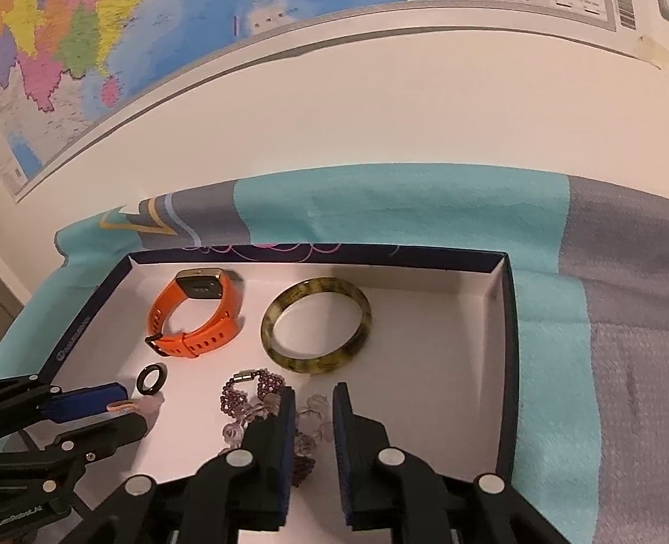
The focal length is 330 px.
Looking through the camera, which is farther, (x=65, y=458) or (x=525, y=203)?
(x=525, y=203)

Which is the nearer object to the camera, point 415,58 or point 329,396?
point 329,396

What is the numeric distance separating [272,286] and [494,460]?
6.39 inches

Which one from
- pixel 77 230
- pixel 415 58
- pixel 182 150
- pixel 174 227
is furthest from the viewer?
pixel 77 230

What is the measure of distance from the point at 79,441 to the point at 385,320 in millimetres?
174

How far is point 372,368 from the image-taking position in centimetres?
15.3

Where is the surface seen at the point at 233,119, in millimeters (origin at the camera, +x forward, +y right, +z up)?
(235, -78, 125)

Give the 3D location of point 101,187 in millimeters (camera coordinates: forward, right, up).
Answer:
(336, -295, 121)

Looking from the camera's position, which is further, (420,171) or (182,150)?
(182,150)

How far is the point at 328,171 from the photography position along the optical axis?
23.7 cm

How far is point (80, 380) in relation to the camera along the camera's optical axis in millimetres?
189

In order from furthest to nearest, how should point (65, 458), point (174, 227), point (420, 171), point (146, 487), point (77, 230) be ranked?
1. point (77, 230)
2. point (174, 227)
3. point (420, 171)
4. point (65, 458)
5. point (146, 487)

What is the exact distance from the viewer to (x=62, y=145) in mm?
300

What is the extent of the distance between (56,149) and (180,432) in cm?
43.1

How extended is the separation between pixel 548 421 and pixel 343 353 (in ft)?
0.342

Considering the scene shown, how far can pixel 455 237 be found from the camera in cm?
21.6

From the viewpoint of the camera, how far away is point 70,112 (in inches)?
10.17

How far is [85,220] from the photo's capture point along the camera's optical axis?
37.8 cm

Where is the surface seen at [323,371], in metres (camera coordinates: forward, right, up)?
(0.155, -0.005, -0.048)

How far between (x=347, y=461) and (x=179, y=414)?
0.123 m

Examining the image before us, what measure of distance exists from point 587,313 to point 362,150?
179 mm

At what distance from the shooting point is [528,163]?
0.607ft

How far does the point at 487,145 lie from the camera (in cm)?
19.0
